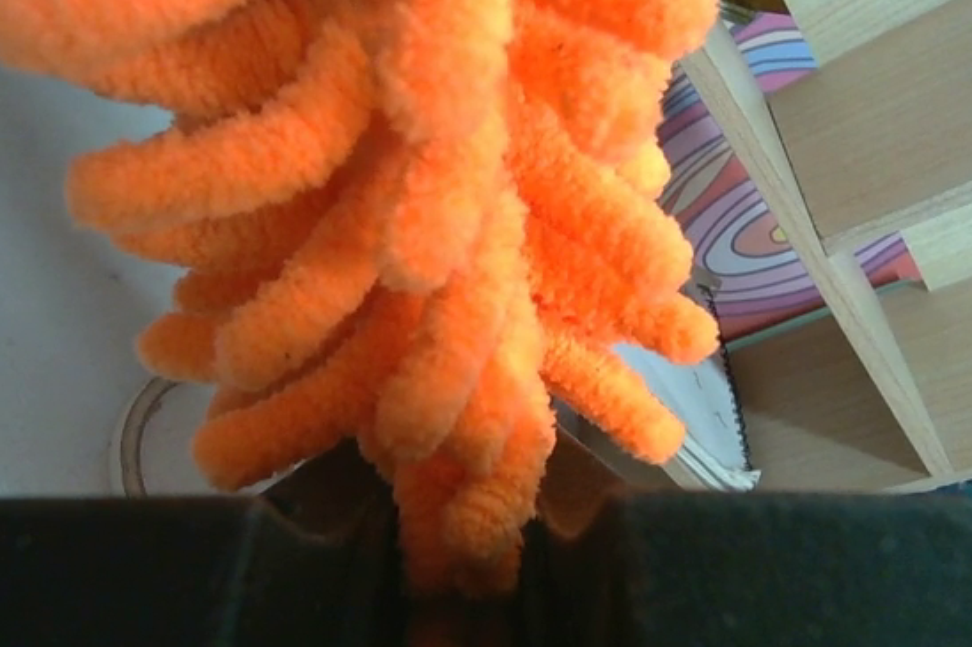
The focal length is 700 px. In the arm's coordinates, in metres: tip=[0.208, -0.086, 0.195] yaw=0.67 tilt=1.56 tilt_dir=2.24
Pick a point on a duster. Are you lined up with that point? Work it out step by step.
Duster: at (430, 208)
Spot straight below the gripper: (41, 561)
Offset right in the picture ≈ -0.061 m (measured in the arm's xy plane; from this camera angle, the point appears right of the landing spot)
Offset up in the picture ≈ -0.028 m (measured in the arm's xy plane; from this camera angle, the point appears above the landing spot)
Picture right, in the arm's axes = (cos(yaw), sin(yaw)) = (cos(0.67), sin(0.67)) = (0.784, 0.621)
Picture up, in the arm's axes = (-sin(yaw), cos(yaw)) = (-0.621, 0.784)
Move = offset right * picture right + offset up * picture up = -0.061 * (0.784, 0.621) + (-0.028) * (-0.621, 0.784) = (-0.030, -0.060) m
Goal = tip + move = (0.208, -0.086) + (-0.030, -0.060) = (0.178, -0.146) m
Distance to move = sqrt((-0.030)^2 + (-0.060)^2) = 0.067 m
Lined up (within 0.02 m)? 0.067 >= 0.02, so no
